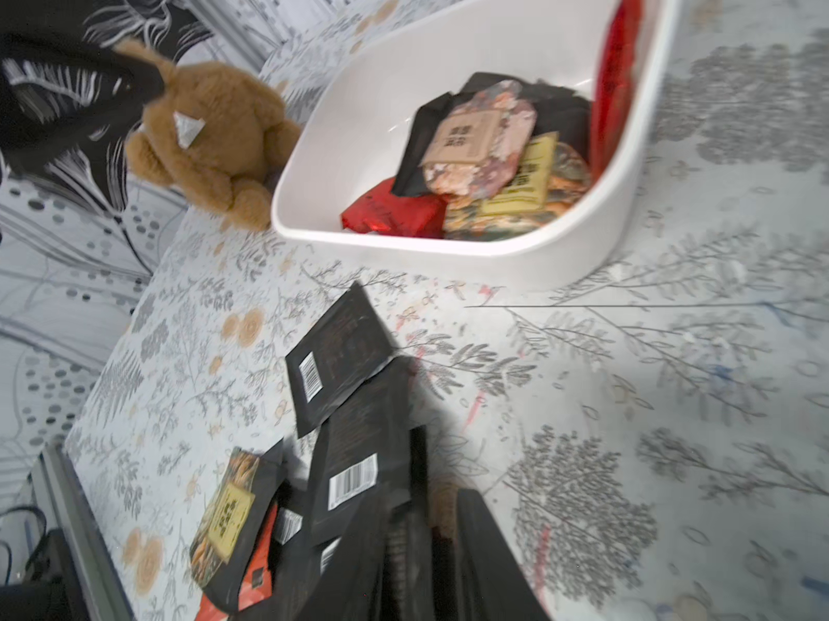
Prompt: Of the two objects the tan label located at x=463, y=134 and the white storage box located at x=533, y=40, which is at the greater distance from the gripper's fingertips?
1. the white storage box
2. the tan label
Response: 1.

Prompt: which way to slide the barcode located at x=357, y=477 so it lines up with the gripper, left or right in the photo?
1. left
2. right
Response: 2.

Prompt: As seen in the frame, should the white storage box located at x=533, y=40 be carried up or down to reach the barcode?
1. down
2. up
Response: 1.

